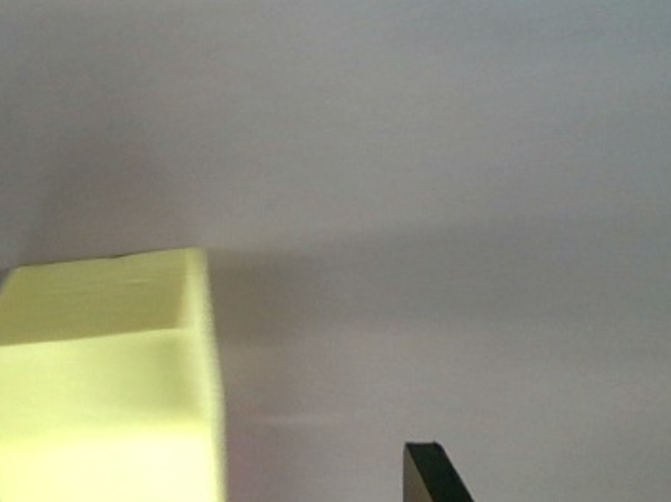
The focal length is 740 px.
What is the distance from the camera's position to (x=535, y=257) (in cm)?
26.9

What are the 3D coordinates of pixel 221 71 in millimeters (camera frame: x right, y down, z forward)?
(-36, -57, 228)

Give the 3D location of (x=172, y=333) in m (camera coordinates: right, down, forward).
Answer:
(-0.042, 0.021, 0.187)

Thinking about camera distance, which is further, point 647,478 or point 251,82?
point 647,478

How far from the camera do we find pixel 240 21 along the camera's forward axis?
0.734ft

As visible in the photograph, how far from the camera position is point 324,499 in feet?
0.959

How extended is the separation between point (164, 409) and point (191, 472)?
0.86 inches

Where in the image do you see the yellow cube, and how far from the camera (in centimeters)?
(101, 388), 18.8 centimeters

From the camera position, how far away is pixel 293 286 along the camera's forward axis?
25.8 centimetres

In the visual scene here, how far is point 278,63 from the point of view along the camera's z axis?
9.07 inches

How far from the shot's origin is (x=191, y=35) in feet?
0.730

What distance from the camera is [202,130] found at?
0.234 metres

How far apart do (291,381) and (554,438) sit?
10.4 centimetres

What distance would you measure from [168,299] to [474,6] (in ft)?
0.432

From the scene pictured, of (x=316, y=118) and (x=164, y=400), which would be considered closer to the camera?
(x=164, y=400)

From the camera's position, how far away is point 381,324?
0.883 feet

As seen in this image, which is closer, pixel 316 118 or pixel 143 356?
pixel 143 356

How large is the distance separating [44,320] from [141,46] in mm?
89
